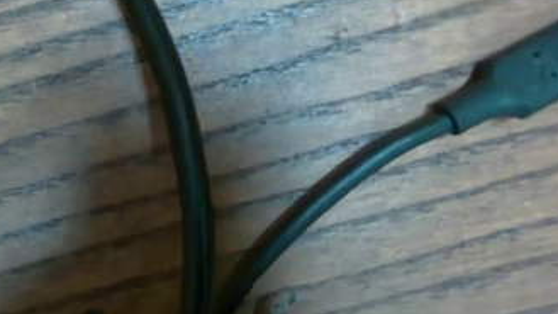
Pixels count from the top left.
- Estimate the distance that separates pixel (104, 31) and pixel (44, 218). Measure in inches. Answer in JSON.
- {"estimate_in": 1.4}
- I'd like to know the distance between pixel (292, 29) and pixel (365, 131). Measure in inches. Answer in JSON.
- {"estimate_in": 0.9}
- Determine whether pixel (519, 11) is located at a distance greater than 2 inches from the camera. Answer in JSON.
- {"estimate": true}
- what depth is pixel (365, 131) at
Measure in inches. Answer in JSON.
- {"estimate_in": 4.1}
- Can you tell how far pixel (44, 218) is from the camera in inches? Answer in JSON.
- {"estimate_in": 3.7}
- How far from the camera would you say pixel (104, 31) is in inches? Answer in JSON.
- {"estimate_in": 3.7}
